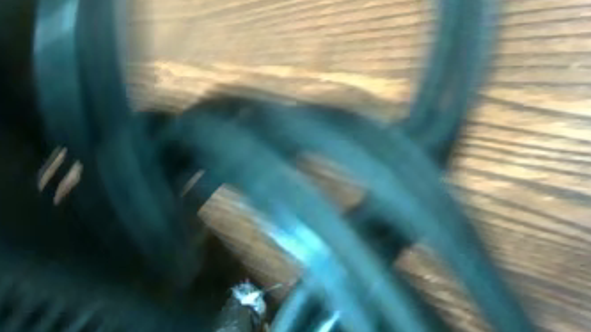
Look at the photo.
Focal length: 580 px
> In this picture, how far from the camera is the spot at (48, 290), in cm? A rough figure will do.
8
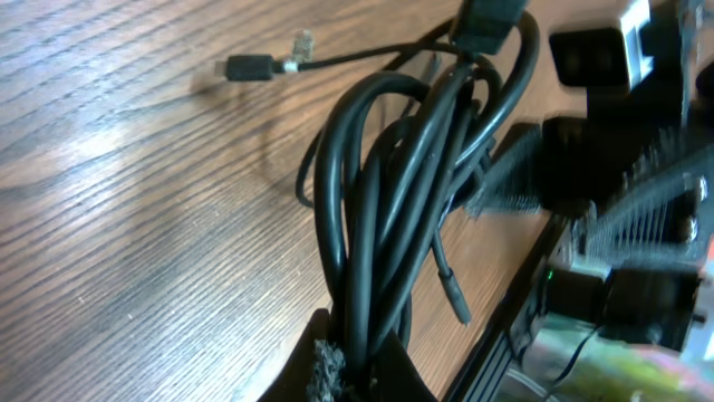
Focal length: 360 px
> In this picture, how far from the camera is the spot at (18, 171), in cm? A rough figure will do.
15
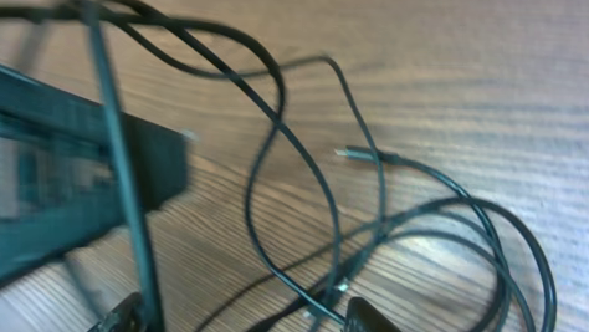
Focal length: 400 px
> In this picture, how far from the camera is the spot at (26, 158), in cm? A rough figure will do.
8
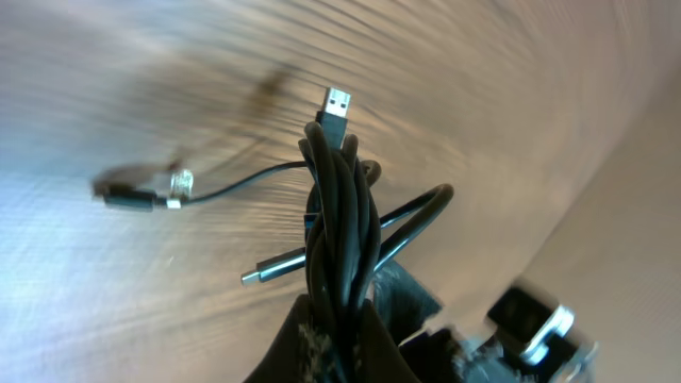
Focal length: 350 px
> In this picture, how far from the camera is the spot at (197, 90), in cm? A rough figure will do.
17
